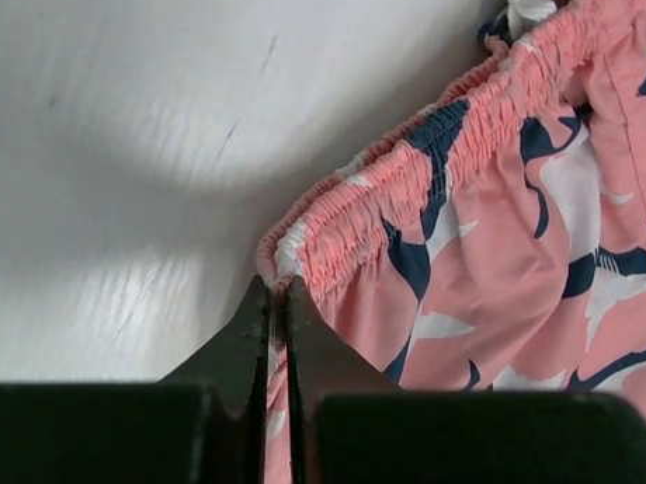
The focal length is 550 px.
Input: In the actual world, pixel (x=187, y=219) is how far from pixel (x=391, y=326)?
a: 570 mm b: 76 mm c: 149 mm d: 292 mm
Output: b
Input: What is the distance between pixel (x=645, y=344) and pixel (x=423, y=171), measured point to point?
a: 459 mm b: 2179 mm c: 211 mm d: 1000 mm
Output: c
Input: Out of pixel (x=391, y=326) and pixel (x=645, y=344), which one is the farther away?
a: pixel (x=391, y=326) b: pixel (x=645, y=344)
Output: b
